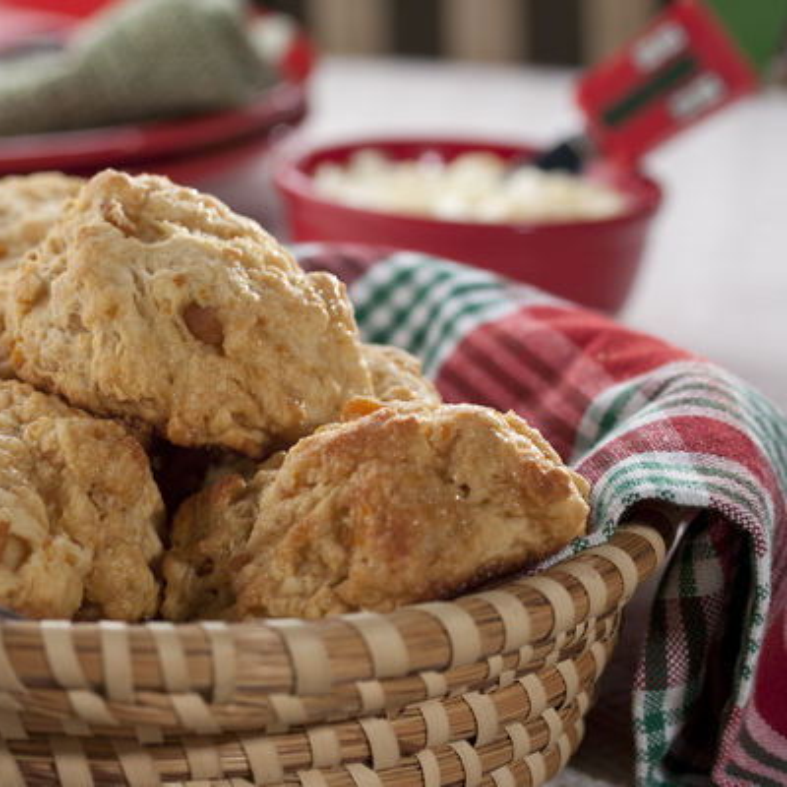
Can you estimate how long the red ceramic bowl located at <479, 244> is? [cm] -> 9.6
